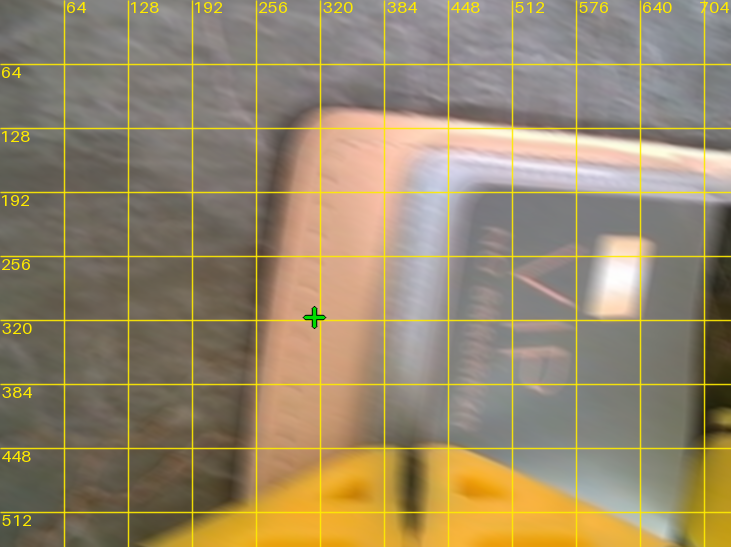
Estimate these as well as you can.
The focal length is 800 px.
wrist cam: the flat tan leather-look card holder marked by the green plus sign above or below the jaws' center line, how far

2.4cm up.

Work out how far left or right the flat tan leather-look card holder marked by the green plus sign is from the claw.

1.0cm to the left.

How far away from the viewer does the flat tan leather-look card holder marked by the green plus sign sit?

Roughly 8.4cm.

